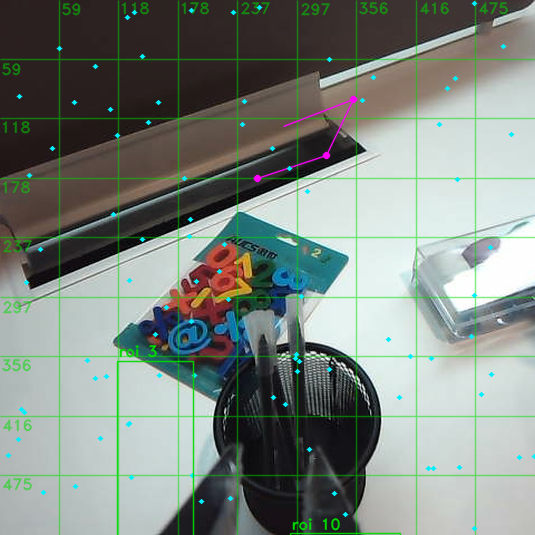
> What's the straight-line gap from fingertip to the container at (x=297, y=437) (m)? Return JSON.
{"result_m": 0.220}
